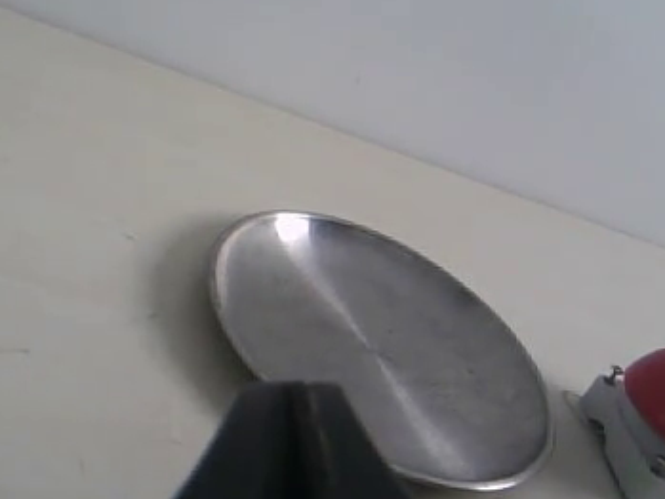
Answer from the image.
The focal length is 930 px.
Please determine whether point (181,120) is closer to the camera than point (119,400). Write 1 for yes and 0 for no.
Answer:
0
Could you tell me how far apart point (652,408) and point (119,400) really are, in mm?
Answer:
Best guess: 280 millimetres.
What's the distance from my viewpoint to point (652,408), in mm?
Answer:
Estimated at 504 millimetres.
From the camera's point of view, which is nearer: point (530,181) or point (124,292)?
Answer:
Point (124,292), by the look of it.
Point (161,429) — depth, in mm?
Answer:
I'd say 387 millimetres.
Can you tell how far point (40,450) is from the camera, in mm?
Answer:
Roughly 349 millimetres.
